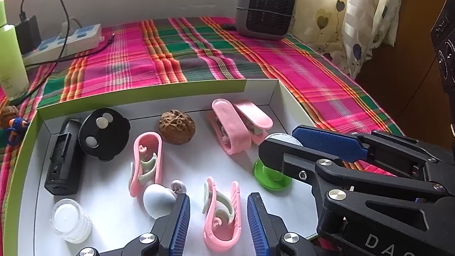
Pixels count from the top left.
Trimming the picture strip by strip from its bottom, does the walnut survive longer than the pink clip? Yes
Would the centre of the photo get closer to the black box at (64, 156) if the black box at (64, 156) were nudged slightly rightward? Yes
